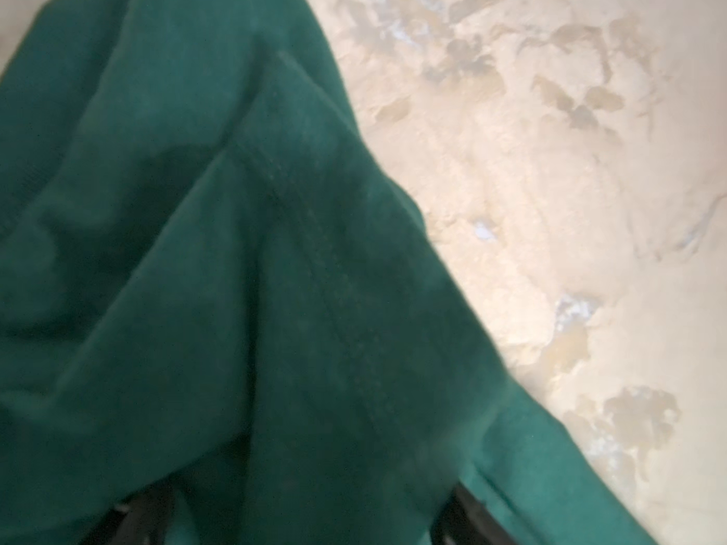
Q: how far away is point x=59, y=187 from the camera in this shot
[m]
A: 0.078 m
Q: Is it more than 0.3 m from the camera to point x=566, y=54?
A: No
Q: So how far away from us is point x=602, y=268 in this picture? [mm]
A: 156 mm
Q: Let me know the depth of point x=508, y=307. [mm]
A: 138 mm
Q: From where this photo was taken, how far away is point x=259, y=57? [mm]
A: 102 mm
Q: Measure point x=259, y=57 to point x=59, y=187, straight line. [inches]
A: 2.6 in
